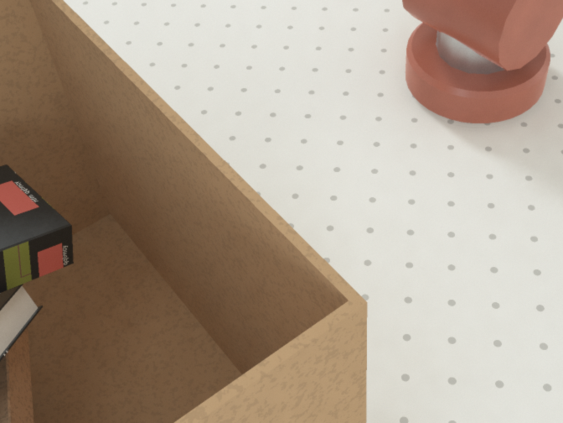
Which of the two, the surface at (489,25) or the surface at (410,86), is further from the camera?
The surface at (410,86).
How do the surface at (190,230) and the surface at (334,327) compare, which is closer to the camera?
The surface at (334,327).
How far from the camera would you say the surface at (249,351) is?
47.0 cm.
